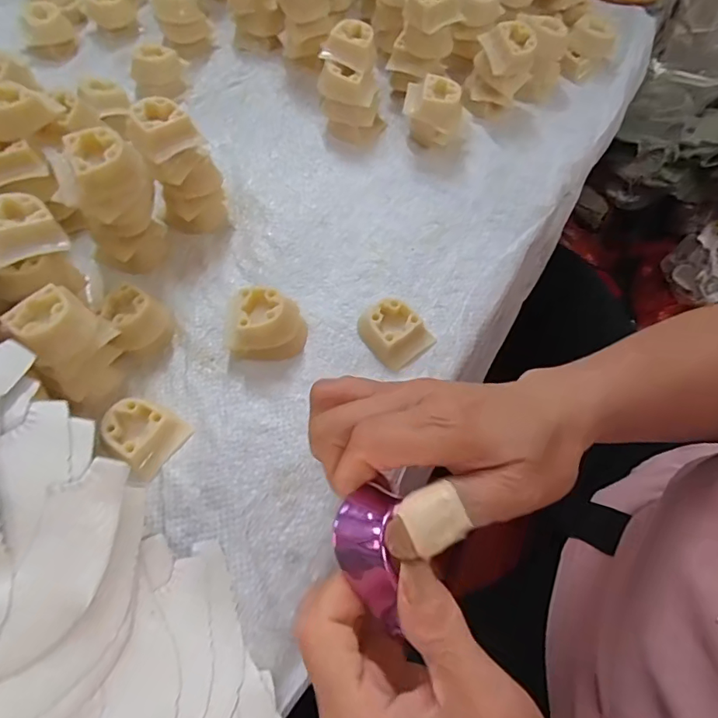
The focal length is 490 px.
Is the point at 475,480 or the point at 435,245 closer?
the point at 475,480

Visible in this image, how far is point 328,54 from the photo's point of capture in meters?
0.39

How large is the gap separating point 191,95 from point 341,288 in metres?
0.25

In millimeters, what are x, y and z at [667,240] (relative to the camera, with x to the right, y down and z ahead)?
(750, -288, 1200)

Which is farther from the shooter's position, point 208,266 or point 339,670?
point 208,266

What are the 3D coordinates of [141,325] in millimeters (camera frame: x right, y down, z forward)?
(-129, -20, 295)

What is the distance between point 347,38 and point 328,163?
0.09 m

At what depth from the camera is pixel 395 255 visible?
361mm

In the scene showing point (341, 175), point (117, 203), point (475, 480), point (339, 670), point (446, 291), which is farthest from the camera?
point (341, 175)

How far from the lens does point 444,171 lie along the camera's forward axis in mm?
403

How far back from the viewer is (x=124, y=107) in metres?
0.39

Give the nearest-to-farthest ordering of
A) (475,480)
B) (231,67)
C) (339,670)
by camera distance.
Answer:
(339,670) → (475,480) → (231,67)

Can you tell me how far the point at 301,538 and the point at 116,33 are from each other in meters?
0.51

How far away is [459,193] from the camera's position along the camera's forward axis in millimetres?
390

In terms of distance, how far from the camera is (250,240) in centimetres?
36.1

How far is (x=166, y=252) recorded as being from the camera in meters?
0.35

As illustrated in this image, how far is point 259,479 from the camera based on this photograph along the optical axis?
278 millimetres

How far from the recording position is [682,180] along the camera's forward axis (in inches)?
44.68

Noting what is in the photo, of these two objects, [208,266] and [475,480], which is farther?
[208,266]

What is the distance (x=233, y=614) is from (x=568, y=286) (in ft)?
2.08

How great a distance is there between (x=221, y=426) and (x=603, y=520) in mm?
275

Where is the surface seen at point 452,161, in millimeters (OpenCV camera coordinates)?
(77, -164, 409)

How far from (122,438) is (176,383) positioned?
0.146 feet
